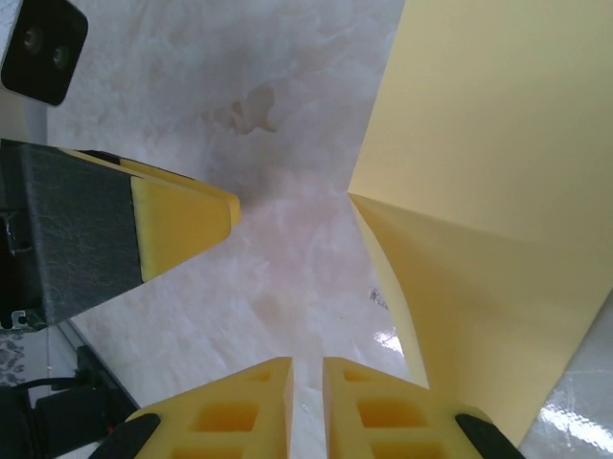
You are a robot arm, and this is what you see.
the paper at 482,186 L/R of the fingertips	right
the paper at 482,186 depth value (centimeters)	13
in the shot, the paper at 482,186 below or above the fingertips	above
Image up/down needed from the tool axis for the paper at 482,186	up
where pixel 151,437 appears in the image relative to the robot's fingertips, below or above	below
